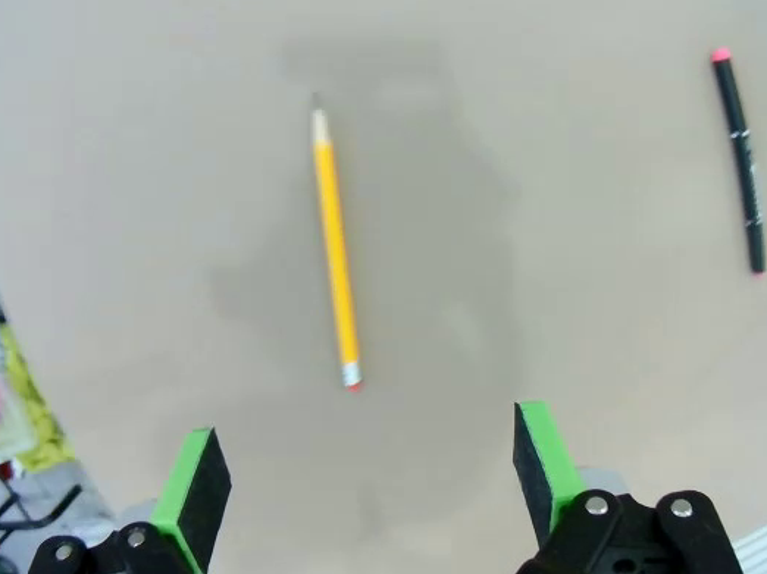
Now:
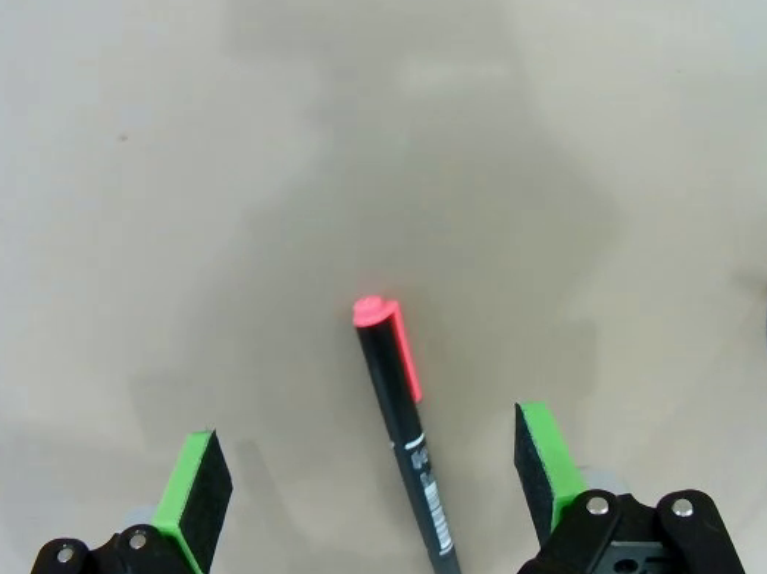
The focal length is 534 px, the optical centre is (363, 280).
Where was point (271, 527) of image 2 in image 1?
[664, 215]
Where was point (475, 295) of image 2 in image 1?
[754, 61]
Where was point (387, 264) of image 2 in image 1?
[718, 40]
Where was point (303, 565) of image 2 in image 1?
[678, 252]
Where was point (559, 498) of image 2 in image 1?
on the gripper
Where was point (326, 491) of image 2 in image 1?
[697, 181]
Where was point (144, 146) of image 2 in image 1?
out of view
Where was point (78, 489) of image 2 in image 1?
[534, 198]
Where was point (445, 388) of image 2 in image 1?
[748, 112]
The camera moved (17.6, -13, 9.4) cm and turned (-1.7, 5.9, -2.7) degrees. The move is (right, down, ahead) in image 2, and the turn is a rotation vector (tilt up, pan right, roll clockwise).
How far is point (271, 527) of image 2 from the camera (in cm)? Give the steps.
Same point in image 1: (664, 215)
Lens distortion: too large to triangulate
Depth: about 18.4 cm
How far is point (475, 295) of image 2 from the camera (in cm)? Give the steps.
Same point in image 1: (754, 61)
Lens distortion: too large to triangulate
Depth: about 15.8 cm
